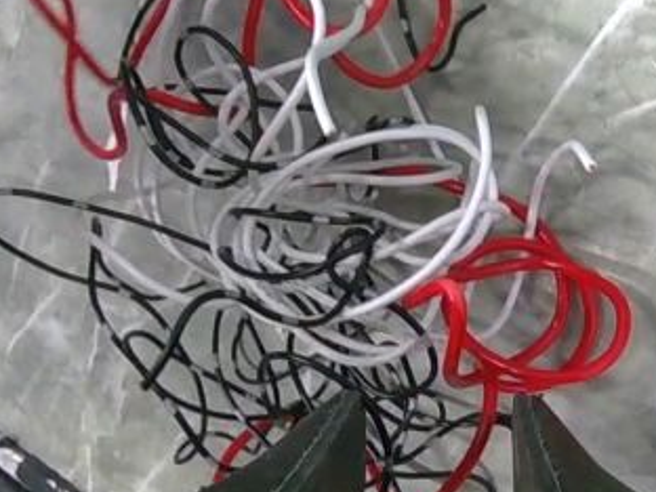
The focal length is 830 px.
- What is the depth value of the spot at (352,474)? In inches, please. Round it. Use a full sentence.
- Looking through the camera, the spot at (352,474) is about 6 inches away.
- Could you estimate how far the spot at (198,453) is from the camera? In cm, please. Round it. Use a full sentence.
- Relative to the camera, the spot at (198,453) sits at a depth of 25 centimetres.
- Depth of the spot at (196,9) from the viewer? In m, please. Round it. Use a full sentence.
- From the lens, the spot at (196,9) is about 0.23 metres away.
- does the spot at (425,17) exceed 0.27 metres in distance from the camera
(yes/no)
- no
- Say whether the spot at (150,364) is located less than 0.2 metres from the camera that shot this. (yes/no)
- no
